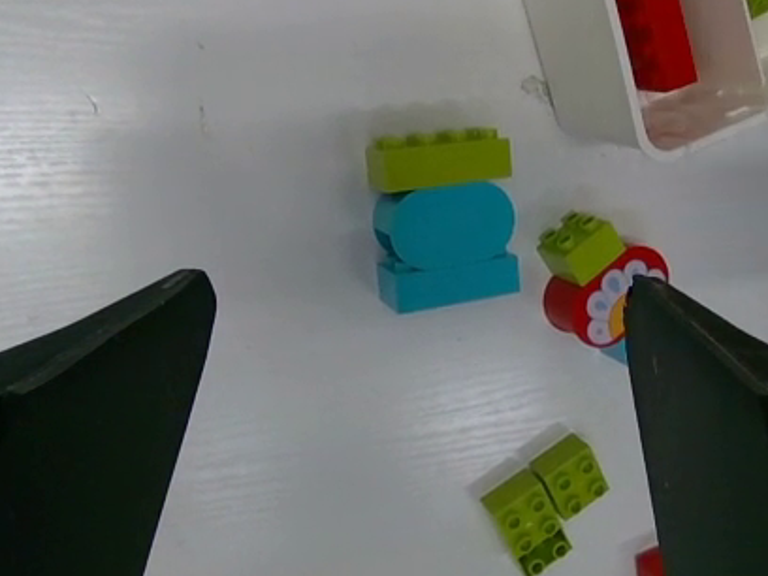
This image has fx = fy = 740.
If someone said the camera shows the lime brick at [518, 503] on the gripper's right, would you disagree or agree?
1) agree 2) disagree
1
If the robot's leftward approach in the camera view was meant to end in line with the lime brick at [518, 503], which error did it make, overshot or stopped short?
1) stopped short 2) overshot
2
